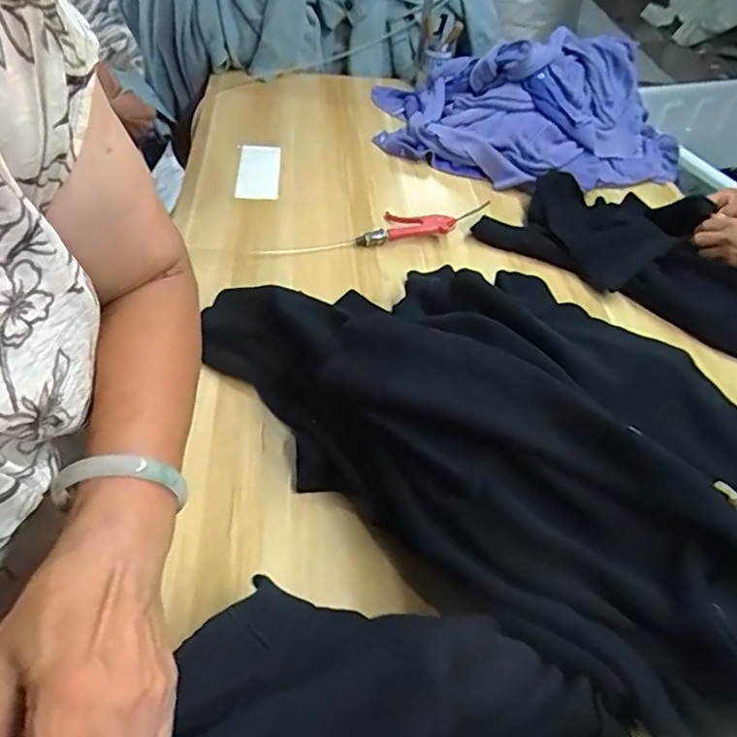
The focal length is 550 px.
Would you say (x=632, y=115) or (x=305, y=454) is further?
(x=632, y=115)

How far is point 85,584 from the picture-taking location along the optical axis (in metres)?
0.256

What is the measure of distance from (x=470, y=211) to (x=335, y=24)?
649 mm

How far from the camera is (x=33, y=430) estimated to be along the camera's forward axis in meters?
0.263

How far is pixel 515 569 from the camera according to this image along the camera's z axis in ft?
1.493

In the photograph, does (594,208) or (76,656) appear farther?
(594,208)

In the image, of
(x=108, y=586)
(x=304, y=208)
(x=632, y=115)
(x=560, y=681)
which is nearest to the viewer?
(x=108, y=586)

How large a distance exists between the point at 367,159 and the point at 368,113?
19.5cm

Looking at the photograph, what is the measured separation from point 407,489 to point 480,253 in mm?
534

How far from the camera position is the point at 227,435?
2.102 feet

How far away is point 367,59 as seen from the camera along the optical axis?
1341 mm

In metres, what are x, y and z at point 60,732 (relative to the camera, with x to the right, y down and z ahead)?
(-0.120, 0.142, 0.213)

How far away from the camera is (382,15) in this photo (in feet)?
4.256

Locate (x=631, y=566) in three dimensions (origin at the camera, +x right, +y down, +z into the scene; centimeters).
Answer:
(21.1, 15.9, 43.8)

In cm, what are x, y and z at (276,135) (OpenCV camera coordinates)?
(-19.3, -49.0, 115.1)

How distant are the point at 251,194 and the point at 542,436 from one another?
70.9cm

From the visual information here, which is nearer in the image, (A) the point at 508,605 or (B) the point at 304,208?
(A) the point at 508,605

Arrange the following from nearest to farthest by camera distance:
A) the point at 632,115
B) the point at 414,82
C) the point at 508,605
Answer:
the point at 508,605 < the point at 632,115 < the point at 414,82

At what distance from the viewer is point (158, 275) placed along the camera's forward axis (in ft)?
1.189

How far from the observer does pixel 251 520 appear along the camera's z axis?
578 mm

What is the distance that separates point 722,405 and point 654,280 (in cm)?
37.6

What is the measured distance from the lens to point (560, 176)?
39.35 inches

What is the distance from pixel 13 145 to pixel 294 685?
1.016 ft
